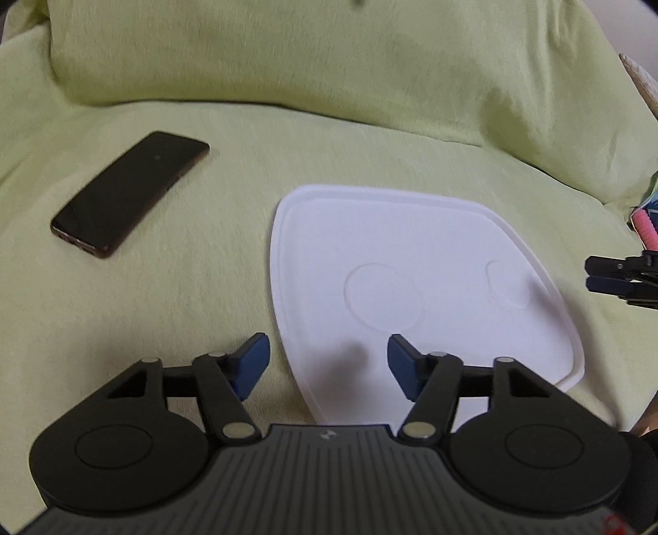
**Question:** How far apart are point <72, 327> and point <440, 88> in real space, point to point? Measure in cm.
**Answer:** 56.3 cm

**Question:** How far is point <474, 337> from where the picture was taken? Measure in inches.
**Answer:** 8.6 in

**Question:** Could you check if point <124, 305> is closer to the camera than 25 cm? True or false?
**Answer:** true

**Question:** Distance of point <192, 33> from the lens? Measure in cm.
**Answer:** 29.7 cm

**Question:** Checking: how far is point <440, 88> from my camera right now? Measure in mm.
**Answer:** 433 mm

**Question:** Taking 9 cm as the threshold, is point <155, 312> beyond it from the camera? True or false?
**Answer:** true

